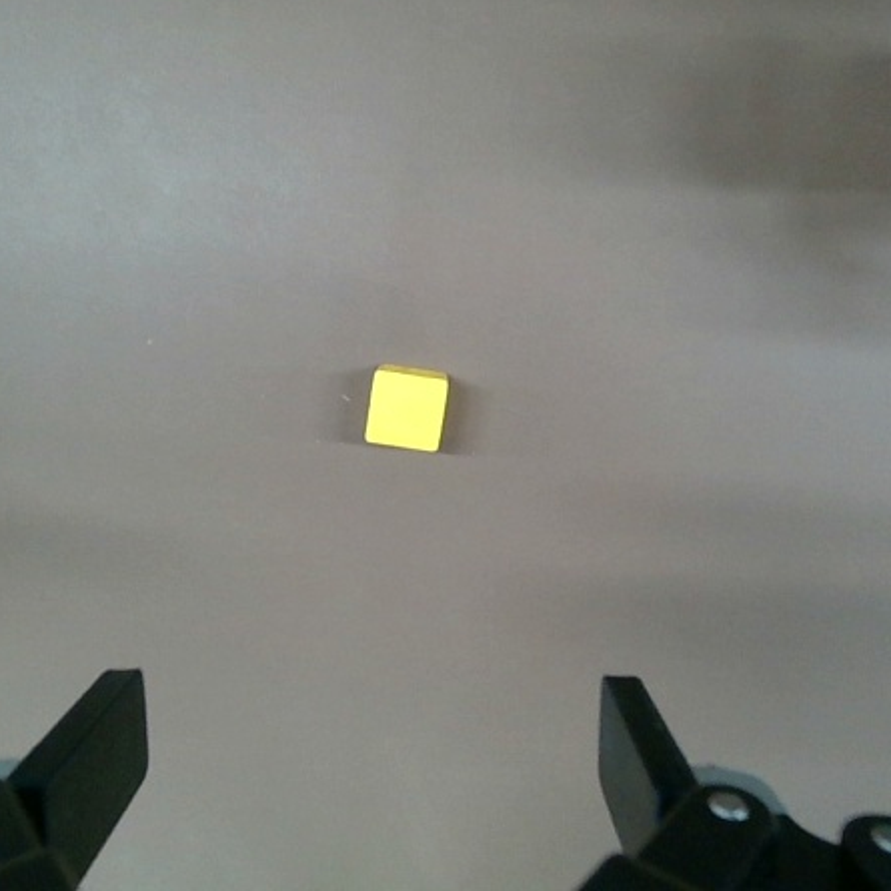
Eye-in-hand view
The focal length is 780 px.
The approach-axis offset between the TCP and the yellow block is 35.8 centimetres.
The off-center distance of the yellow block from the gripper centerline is 0.1 centimetres right.
